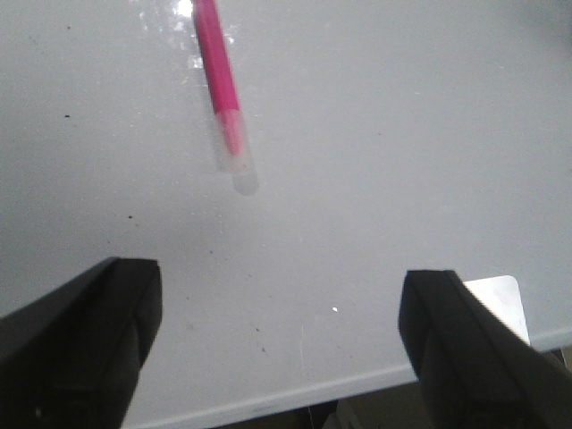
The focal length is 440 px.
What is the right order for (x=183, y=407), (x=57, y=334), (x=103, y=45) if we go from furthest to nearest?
(x=103, y=45) → (x=183, y=407) → (x=57, y=334)

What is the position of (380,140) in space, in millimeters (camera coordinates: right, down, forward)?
(57, -33, 268)

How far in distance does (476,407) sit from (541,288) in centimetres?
22.6

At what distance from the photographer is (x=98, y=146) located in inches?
10.36

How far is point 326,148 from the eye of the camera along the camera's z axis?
10.50 inches

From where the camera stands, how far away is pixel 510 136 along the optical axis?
270 millimetres

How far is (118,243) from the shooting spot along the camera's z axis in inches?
10.14

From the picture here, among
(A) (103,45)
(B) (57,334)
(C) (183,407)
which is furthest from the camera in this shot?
(A) (103,45)

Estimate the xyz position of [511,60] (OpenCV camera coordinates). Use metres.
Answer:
(0.140, -0.084, 0.275)

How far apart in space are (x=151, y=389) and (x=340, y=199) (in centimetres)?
15.3

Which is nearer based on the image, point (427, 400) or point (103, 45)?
point (427, 400)

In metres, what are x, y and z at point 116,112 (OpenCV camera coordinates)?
(-0.102, -0.050, 0.265)

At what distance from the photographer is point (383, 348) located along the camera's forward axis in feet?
0.838

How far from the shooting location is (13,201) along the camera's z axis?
0.259 meters

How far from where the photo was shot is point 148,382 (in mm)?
250

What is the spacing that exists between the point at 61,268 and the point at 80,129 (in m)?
0.083

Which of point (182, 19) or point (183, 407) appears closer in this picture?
point (183, 407)

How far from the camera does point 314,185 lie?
0.264 meters

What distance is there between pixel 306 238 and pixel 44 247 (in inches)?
5.99

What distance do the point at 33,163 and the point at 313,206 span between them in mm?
167

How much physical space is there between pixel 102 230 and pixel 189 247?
0.051 meters

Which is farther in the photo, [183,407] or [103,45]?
[103,45]

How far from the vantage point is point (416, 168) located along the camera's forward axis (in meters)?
0.267
